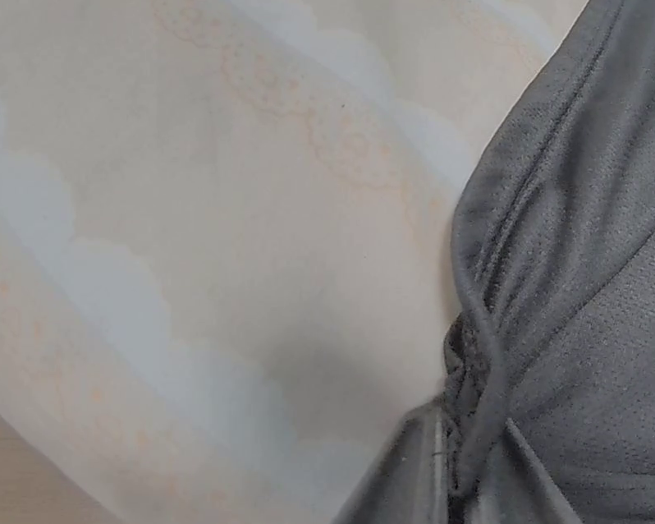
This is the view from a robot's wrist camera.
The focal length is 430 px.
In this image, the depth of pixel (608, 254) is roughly 9.5 cm.
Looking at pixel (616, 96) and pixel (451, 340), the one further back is pixel (616, 96).
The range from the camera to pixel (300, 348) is 8.4 cm.
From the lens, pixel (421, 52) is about 11.5 cm away.
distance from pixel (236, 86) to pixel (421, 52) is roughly 5.6 cm
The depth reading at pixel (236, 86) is 10.0 cm.
